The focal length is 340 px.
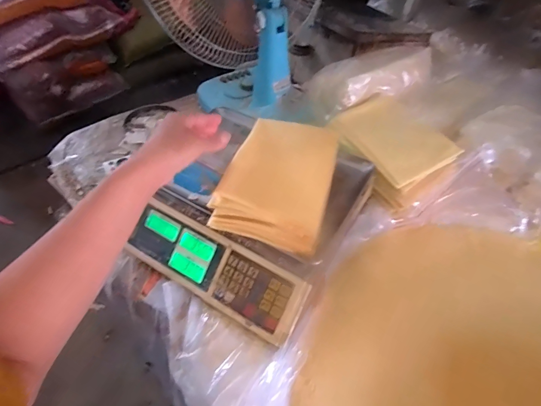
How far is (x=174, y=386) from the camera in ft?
1.549

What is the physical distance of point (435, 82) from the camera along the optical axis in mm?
775

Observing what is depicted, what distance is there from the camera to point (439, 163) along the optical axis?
24.29 inches

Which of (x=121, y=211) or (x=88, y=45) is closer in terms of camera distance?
(x=121, y=211)

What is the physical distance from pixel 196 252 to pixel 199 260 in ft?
0.043

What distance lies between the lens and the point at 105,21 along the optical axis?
131.9 cm

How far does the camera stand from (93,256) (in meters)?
0.323

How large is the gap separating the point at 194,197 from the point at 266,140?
0.144m

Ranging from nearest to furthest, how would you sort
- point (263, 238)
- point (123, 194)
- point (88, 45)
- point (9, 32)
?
point (123, 194)
point (263, 238)
point (9, 32)
point (88, 45)

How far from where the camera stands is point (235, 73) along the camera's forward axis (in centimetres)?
90.8

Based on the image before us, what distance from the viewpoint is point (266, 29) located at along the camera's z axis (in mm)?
656

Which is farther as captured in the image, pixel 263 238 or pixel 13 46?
pixel 13 46

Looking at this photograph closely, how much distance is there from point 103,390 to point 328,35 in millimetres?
1046

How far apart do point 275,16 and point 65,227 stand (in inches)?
21.16

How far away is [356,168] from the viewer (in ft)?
1.862

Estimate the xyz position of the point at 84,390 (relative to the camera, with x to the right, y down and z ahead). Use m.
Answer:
(-0.471, 0.471, 0.899)

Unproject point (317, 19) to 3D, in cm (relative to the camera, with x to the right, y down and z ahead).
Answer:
(11.7, -45.4, 83.0)

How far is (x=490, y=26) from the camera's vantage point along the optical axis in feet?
3.566

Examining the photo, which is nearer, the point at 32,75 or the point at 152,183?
the point at 152,183

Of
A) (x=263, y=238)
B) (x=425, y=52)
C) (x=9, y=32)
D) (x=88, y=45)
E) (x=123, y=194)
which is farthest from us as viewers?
(x=88, y=45)

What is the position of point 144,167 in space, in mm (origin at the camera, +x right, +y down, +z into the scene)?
(-126, -36, 347)

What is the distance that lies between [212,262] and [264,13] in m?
0.469

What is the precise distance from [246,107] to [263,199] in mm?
411
